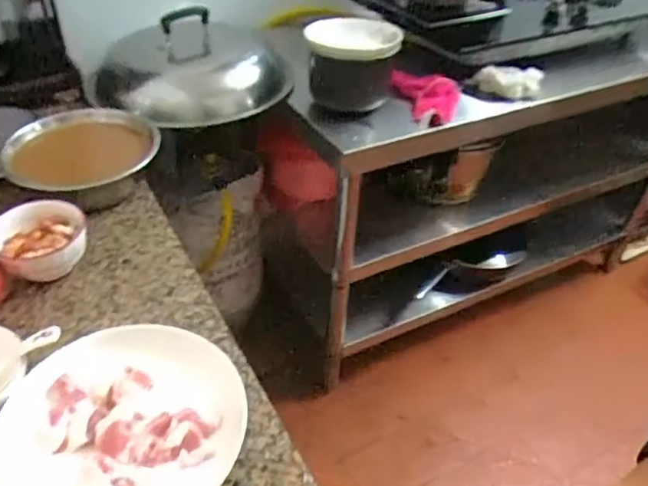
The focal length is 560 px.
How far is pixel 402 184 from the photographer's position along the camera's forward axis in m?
1.190

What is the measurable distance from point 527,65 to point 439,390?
32.74 inches

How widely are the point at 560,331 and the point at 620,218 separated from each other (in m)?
0.385

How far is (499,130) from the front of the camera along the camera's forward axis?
1.189 metres

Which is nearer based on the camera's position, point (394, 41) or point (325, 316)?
point (394, 41)

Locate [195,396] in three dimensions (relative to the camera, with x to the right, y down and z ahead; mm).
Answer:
(-130, 156, 565)

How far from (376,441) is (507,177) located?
0.717 metres

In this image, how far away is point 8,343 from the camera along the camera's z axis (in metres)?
0.562

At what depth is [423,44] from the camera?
46.69 inches

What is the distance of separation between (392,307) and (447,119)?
1.832ft

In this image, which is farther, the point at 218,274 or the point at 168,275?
the point at 218,274

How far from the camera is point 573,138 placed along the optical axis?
1.366 metres

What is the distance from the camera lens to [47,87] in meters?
1.070

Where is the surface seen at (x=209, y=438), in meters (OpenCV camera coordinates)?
(-0.109, 0.185, 0.528)

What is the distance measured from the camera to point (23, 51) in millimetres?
1018

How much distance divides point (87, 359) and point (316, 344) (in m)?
0.937

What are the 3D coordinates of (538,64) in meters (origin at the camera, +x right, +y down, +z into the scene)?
(0.442, -0.369, 1.195)

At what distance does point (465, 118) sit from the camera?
1101 mm

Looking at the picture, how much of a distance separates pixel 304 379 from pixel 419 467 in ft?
1.147

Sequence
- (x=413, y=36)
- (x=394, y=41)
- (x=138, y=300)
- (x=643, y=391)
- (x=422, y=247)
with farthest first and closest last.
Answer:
(x=643, y=391)
(x=422, y=247)
(x=413, y=36)
(x=394, y=41)
(x=138, y=300)

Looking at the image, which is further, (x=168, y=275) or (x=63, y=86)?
(x=63, y=86)

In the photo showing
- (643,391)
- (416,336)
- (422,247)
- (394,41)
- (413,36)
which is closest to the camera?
(394,41)

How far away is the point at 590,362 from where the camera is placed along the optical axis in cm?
174.3
